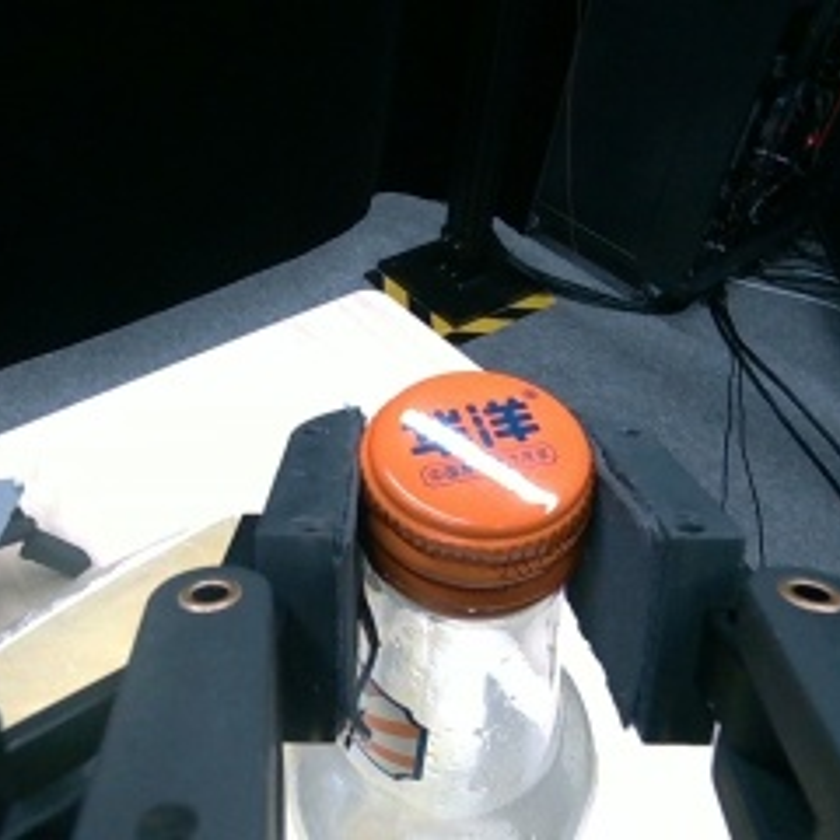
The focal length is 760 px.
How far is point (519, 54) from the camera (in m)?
1.454
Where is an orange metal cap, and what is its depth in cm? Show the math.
Pixel: (477, 460)
Endpoints: (468, 371), (490, 612)
Span in the image = √((490 − 468)² + (612 − 371)²) = 242 px
True span ≈ 3.0 cm
Distance from the camera = focal length × true span / span in the image = 760 × 3.0 / 242 = 9.4 cm
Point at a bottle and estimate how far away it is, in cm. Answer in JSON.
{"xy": [463, 757], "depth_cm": 10.0}
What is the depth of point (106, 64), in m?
1.148
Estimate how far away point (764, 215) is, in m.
1.976
